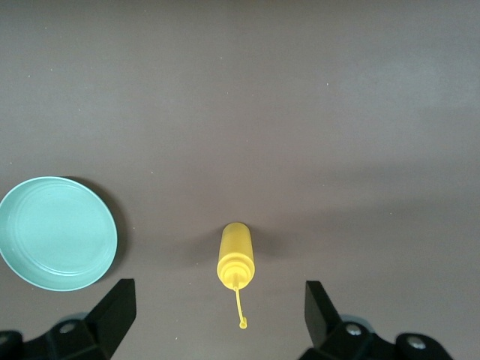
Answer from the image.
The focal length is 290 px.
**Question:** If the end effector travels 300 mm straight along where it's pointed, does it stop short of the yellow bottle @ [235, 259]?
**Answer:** No.

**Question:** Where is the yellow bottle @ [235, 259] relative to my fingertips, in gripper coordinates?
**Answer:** Right by 5 mm, then down by 60 mm, then forward by 192 mm.

